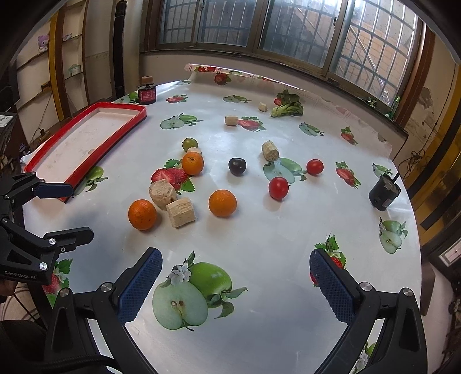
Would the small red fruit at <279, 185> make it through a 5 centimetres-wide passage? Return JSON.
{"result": true}
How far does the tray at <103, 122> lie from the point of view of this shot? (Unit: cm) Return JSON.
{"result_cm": 33.7}
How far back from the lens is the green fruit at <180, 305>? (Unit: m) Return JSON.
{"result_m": 0.152}
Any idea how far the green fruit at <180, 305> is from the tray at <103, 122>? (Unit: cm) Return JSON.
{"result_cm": 46.0}
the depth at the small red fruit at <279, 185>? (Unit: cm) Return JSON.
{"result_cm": 24.9}
